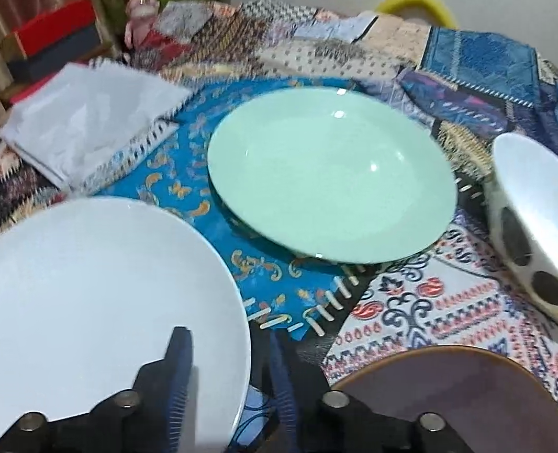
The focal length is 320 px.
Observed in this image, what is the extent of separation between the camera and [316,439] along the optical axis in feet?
0.21

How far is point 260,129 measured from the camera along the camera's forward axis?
253 millimetres

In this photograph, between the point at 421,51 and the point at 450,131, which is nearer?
the point at 450,131

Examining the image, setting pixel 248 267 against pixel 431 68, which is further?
pixel 431 68

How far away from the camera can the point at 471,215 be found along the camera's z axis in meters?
0.20

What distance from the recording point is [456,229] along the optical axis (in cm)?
19.4

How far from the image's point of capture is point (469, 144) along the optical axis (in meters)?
0.25

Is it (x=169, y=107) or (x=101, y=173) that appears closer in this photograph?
(x=101, y=173)

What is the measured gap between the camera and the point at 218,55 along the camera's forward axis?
2.412ft

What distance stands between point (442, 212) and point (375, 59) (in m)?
0.38

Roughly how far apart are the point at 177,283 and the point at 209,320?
0.096 ft

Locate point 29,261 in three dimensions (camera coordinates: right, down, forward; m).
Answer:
(-0.158, 0.019, 0.161)

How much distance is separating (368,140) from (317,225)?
10.8 centimetres

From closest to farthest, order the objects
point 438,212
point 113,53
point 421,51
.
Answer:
point 438,212 → point 421,51 → point 113,53

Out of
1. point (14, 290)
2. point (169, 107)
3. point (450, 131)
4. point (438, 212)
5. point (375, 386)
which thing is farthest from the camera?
point (169, 107)

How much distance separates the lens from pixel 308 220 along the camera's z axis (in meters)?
0.20

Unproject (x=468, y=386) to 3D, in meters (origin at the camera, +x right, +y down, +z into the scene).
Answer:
(0.089, 0.067, 0.114)

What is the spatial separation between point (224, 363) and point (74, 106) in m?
0.62

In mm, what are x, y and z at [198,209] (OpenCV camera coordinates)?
(-52, -11, 205)

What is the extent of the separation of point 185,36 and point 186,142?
0.71 meters

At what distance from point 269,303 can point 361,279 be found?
0.06 metres

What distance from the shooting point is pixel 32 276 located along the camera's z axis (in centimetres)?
15.9

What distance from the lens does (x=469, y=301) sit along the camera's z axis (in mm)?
153
